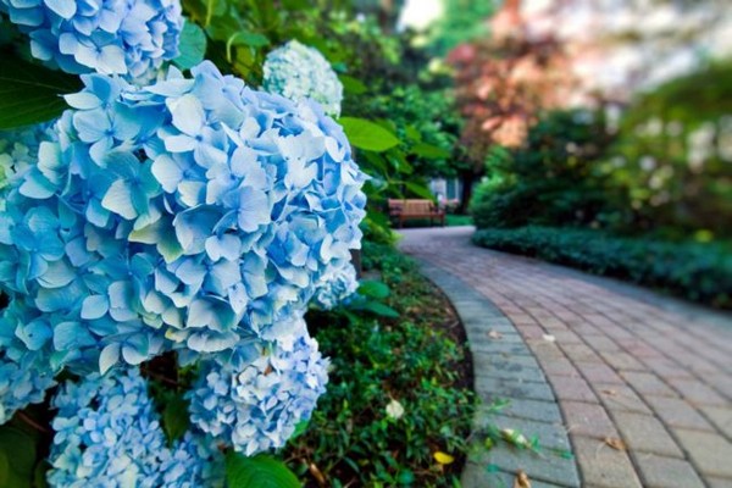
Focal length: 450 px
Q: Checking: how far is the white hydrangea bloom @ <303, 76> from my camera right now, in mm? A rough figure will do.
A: 861 mm.
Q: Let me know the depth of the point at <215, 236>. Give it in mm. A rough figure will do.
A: 407 mm.
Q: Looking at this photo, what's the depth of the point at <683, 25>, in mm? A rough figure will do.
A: 377 mm.
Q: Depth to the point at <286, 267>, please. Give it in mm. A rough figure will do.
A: 454 mm.
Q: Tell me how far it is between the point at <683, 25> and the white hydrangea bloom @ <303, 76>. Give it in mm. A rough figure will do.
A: 632 mm.
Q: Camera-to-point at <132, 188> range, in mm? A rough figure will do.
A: 395 mm.
